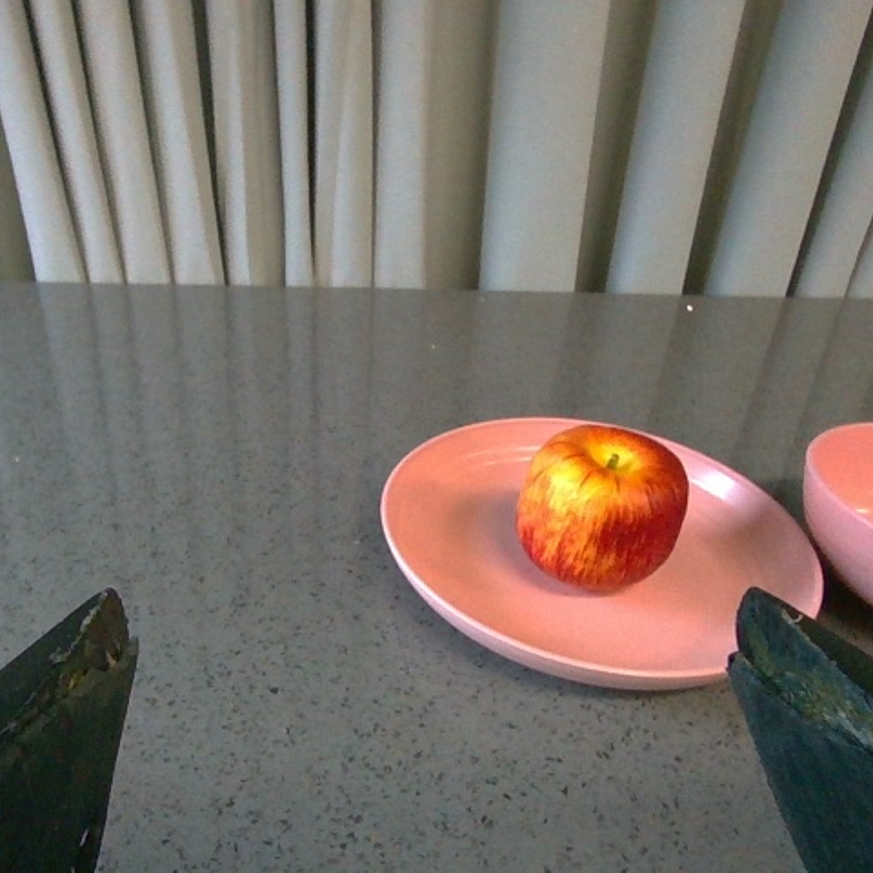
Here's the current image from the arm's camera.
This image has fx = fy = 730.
Depth aside, aligning with the plate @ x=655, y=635 needs a move of 118 mm to the right and 151 mm down.
For alignment with the apple, the direction of travel is right.
The side offset from the fingertips to the bowl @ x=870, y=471 works out to 254 mm to the right.
Along the gripper's pointing direction, the bowl lies ahead of the fingertips by 232 mm.
